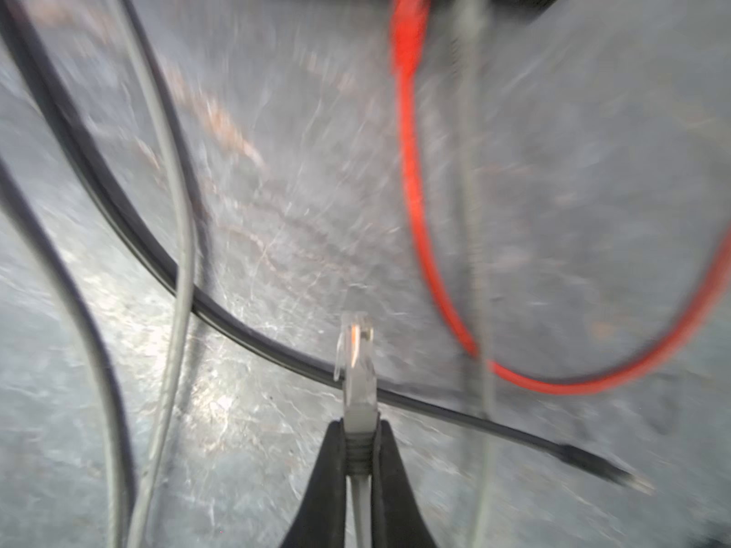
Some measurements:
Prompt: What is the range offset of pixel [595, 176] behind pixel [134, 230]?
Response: About 49 mm.

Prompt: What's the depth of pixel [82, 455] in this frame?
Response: About 142 mm.

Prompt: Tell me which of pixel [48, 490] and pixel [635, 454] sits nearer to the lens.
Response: Pixel [48, 490].

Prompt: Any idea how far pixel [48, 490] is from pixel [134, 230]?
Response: About 121 mm.

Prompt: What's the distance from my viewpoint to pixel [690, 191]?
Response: About 200 mm.

